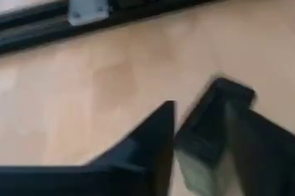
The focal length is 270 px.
the depth at the black spice box at 207,141 (inches)?
~5.8 in
What's the left-right and up-down distance between where the gripper is pointing and the black spice box at 207,141 (inches)?
0.3 in right, 1.3 in down
